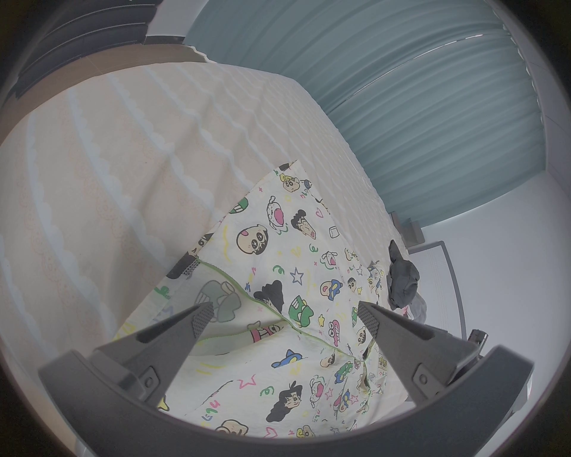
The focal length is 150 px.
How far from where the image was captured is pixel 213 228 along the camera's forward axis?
0.164 meters

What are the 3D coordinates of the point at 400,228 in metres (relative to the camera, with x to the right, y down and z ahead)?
(1.352, 0.005, 1.550)

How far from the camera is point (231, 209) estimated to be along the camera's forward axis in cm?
19.3

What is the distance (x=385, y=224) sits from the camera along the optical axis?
0.937 meters

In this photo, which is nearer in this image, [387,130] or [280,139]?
[280,139]

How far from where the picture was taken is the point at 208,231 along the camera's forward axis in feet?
0.529

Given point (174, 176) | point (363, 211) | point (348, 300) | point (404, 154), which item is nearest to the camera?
point (174, 176)

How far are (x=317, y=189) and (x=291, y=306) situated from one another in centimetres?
28.4

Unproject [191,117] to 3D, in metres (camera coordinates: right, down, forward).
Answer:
(-0.149, -0.175, 0.188)

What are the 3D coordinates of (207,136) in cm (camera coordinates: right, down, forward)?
(-12.0, -14.2, 20.1)

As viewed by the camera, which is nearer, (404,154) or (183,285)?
(183,285)

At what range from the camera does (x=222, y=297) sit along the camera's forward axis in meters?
0.141

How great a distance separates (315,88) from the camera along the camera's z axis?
955 millimetres

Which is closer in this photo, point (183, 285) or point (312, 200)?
point (183, 285)

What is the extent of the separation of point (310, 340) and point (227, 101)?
1.538 ft

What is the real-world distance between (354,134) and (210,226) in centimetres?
143.9

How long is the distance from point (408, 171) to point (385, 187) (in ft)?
0.940

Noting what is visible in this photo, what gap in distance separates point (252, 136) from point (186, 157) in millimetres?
156

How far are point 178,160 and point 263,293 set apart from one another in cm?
19.5

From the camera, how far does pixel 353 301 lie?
31.6 centimetres

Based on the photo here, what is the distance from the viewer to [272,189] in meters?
0.256

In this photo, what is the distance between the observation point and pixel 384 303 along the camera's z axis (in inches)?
18.88

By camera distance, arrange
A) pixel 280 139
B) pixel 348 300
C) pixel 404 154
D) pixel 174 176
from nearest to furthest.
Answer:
pixel 174 176 → pixel 348 300 → pixel 280 139 → pixel 404 154
